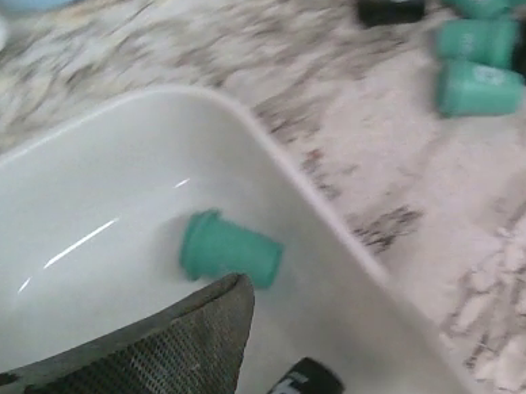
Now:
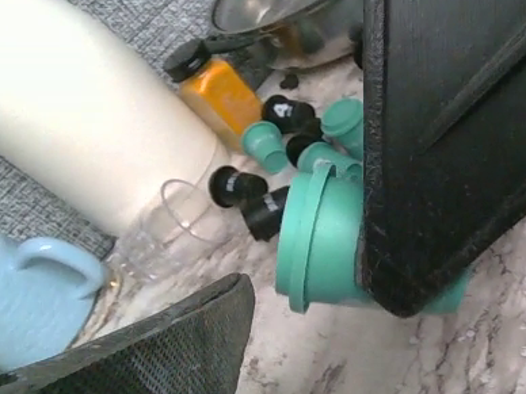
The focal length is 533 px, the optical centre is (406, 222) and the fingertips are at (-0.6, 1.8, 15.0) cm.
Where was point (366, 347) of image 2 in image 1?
[450, 210]
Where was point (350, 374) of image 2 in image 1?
[425, 227]
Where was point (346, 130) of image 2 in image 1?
out of view
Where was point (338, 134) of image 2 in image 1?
out of view
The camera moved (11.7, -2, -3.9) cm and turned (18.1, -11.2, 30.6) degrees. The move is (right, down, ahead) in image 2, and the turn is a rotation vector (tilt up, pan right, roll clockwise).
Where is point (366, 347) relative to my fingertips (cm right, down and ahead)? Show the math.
Same point in image 1: (450, 210)
Lens distortion: small
With the camera's turn undone = (450, 210) rotated by (-18.1, 11.2, -30.6) degrees = (590, 326)
Disparity in x = 590 - 366 = 224 px
Pixels from centre = 590 - 406 = 184 px
Depth = (focal length * move right - pixels from centre * move ahead) / disparity = (533 * 11.7 - 184 * (-3.9)) / 224 = (6236.1 - (-717.6)) / 224 = 6953.7 / 224 = 31.0 cm
Right of the camera = (x - centre x) * depth / focal length = (366 - 406) * 31.0 / 533 = -2.3 cm
Down from the camera = (y - centre y) * depth / focal length = (347 - 222) * 31.0 / 533 = 7.3 cm
Offset = (right, down, depth) - fingertips = (-2.3, 7.3, 31.0) - (-0.6, 1.8, 15.0) = (-1.7, 5.5, 16.0) cm
Would the fingertips close on that exact spot? no
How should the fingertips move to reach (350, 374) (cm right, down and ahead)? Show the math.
Same point in image 1: (425, 227)
Lens distortion: small
With the camera's turn undone = (425, 227) rotated by (-18.1, 11.2, -30.6) degrees = (577, 356)
Disparity in x = 577 - 350 = 227 px
Pixels from centre = 577 - 406 = 171 px
Depth = (focal length * move right - pixels from centre * move ahead) / disparity = (533 * 11.7 - 171 * (-3.9)) / 227 = (6236.1 - (-666.9)) / 227 = 6903 / 227 = 30.4 cm
Right of the camera = (x - centre x) * depth / focal length = (350 - 406) * 30.4 / 533 = -3.2 cm
Down from the camera = (y - centre y) * depth / focal length = (374 - 222) * 30.4 / 533 = 8.7 cm
Offset = (right, down, depth) - fingertips = (-3.2, 8.7, 30.4) - (-0.6, 1.8, 15.0) = (-2.6, 6.9, 15.4) cm
Would the fingertips close on that exact spot? no
